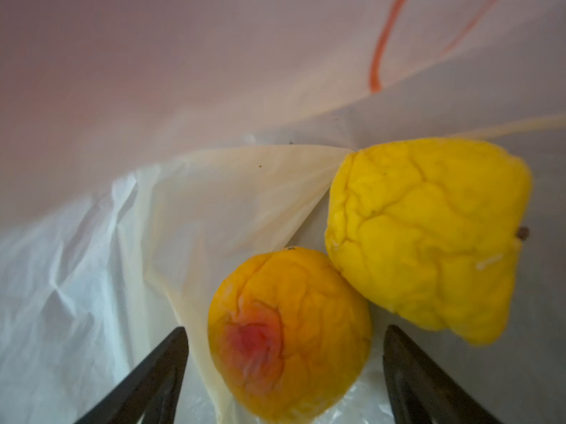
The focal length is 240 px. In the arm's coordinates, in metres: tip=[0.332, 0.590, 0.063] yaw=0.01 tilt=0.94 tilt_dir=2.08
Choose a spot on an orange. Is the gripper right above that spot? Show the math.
Orange: at (299, 293)
Going straight down, the gripper lands at: (283, 343)
Gap right in the picture: about 0.016 m
Gap up in the picture: about 0.018 m
Picture right, in the arm's axes = (cos(yaw), sin(yaw)) = (cos(0.01), sin(0.01)) = (1.000, 0.010)
Picture up, in the arm's axes = (-sin(yaw), cos(yaw)) = (-0.010, 1.000)
Move = gap right * picture right + gap up * picture up = 0.016 * (1.000, 0.010) + 0.018 * (-0.010, 1.000) = (0.016, 0.018) m
Target = tip + move = (0.332, 0.590) + (0.016, 0.018) = (0.348, 0.608) m
Distance to move = sqrt(0.016^2 + 0.018^2) = 0.024 m
Lined up (within 0.02 m)? 0.024 >= 0.02, so no
